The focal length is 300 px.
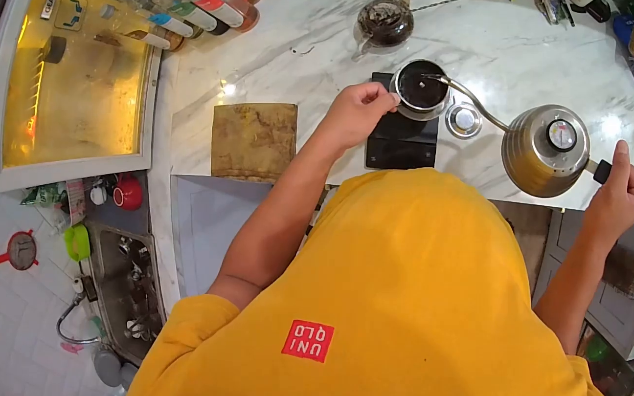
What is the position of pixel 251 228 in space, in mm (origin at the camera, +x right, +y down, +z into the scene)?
(-87, 39, 390)

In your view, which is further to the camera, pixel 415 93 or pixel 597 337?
pixel 597 337

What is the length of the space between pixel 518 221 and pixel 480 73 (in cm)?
96.4

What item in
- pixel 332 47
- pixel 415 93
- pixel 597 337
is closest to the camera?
pixel 415 93

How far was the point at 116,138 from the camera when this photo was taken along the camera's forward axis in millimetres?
580

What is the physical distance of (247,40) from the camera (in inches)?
23.84

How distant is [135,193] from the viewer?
2.376ft

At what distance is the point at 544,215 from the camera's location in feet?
3.850

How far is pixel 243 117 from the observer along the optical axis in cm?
62.4

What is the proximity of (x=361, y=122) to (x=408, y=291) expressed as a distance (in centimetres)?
23.9

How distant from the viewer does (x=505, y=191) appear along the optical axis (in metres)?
0.510

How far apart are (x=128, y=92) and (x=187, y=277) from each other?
526 mm

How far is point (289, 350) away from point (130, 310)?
1189mm

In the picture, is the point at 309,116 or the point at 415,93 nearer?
the point at 415,93

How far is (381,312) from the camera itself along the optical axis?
187 mm

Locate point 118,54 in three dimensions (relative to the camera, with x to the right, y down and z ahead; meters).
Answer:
(-0.495, -0.348, 0.556)

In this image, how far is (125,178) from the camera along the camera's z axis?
0.716 m

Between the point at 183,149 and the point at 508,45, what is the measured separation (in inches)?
30.02

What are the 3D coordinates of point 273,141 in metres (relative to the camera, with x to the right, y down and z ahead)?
(-0.091, -0.117, 0.615)

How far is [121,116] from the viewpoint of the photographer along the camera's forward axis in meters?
0.573

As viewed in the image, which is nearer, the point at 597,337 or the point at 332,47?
the point at 332,47

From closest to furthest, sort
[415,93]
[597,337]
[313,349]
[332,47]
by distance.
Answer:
1. [313,349]
2. [415,93]
3. [332,47]
4. [597,337]

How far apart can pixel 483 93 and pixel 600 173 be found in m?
0.323
